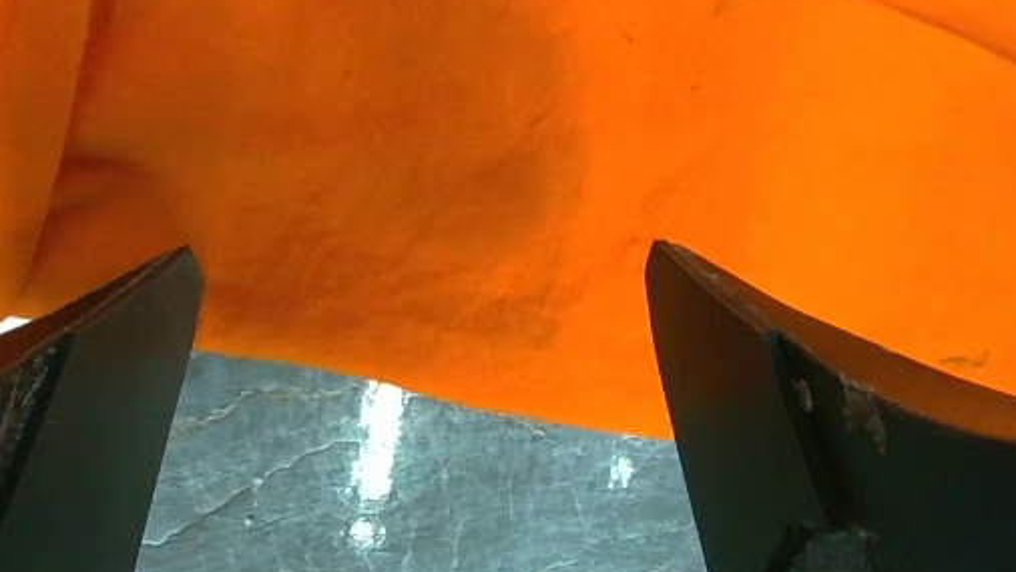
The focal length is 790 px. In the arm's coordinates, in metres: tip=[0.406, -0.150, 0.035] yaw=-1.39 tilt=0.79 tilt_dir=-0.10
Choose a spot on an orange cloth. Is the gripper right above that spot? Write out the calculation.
Orange cloth: at (414, 1)
Where the gripper would land: (397, 247)
Error right in the picture ≈ 0.003 m
Error up in the picture ≈ 0.051 m
Picture right, in the arm's axes = (cos(yaw), sin(yaw)) = (cos(-1.39), sin(-1.39)) = (0.180, -0.984)
Picture up, in the arm's axes = (-sin(yaw), cos(yaw)) = (0.984, 0.180)
Move = error right × picture right + error up × picture up = 0.003 × (0.180, -0.984) + 0.051 × (0.984, 0.180) = (0.051, 0.006) m
New position = tip + move = (0.406, -0.150) + (0.051, 0.006) = (0.457, -0.144) m
Length of the move = √(0.051² + 0.006²) = 0.051 m
Lined up (within 0.02 m)? 0.051 ≥ 0.02, so no
